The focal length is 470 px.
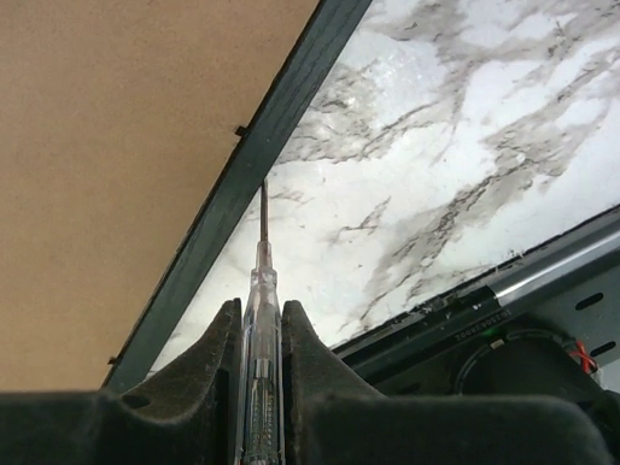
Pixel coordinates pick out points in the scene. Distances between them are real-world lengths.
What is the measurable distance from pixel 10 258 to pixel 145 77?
0.339ft

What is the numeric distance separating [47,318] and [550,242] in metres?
0.262

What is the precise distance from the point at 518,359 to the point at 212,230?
0.170 m

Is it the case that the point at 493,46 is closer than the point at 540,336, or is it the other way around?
the point at 493,46

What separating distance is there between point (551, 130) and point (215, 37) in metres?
0.159

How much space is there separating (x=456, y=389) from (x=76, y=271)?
21.3cm

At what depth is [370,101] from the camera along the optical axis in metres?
0.207

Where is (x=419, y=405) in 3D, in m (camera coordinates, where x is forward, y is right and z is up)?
(0.033, 0.008, -0.012)

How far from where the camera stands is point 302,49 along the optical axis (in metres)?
0.188

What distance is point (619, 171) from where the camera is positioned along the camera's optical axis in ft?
0.799

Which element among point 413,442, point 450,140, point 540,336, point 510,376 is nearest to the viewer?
point 413,442

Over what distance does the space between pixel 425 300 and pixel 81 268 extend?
176mm

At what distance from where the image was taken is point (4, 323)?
21.8cm

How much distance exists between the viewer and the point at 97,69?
0.586ft

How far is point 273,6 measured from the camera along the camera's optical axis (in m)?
0.180

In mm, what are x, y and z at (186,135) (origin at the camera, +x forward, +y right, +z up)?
(196, -52, 40)

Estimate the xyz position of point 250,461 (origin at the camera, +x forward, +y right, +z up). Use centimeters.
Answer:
(9.4, -1.2, -4.7)

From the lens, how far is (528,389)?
23.0 cm

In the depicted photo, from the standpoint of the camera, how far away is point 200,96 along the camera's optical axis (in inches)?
7.47

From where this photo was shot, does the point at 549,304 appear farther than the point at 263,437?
Yes

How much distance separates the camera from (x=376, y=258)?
0.241 meters

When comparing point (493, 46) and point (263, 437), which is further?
point (493, 46)

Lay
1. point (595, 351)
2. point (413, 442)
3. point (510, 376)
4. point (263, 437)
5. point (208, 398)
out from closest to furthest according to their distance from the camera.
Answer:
point (413, 442)
point (208, 398)
point (263, 437)
point (510, 376)
point (595, 351)
